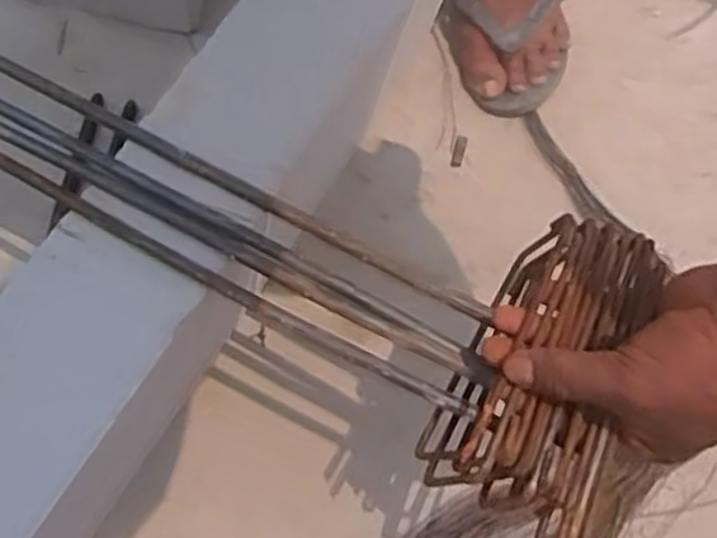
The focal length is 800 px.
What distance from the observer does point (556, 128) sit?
2.615 ft

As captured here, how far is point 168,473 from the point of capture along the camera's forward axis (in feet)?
2.129

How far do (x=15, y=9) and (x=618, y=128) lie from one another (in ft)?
2.044

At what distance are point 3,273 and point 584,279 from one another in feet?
1.602

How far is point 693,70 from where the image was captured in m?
0.857

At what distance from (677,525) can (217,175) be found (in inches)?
18.06

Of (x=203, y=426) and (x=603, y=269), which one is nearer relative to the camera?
(x=603, y=269)

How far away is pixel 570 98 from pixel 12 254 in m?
0.555

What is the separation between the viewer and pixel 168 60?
30.34 inches

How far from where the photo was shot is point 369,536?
2.150ft

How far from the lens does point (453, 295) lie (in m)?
0.471

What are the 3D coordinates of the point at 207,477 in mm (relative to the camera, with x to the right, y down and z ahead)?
(-124, 166, 654)

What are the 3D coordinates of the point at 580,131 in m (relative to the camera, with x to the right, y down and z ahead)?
(0.208, -0.135, 0.801)

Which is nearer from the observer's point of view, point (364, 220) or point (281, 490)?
point (281, 490)

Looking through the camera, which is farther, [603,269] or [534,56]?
[534,56]

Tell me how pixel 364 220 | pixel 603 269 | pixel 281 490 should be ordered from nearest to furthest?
1. pixel 603 269
2. pixel 281 490
3. pixel 364 220

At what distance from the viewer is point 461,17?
77.2 centimetres

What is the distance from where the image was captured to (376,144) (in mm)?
775

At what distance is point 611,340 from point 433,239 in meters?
0.307

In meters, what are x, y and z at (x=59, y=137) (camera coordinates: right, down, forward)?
(-0.185, -0.081, 0.467)

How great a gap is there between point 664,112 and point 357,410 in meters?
0.431

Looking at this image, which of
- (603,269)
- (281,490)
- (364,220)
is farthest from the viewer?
(364,220)

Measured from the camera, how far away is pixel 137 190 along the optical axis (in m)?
0.479
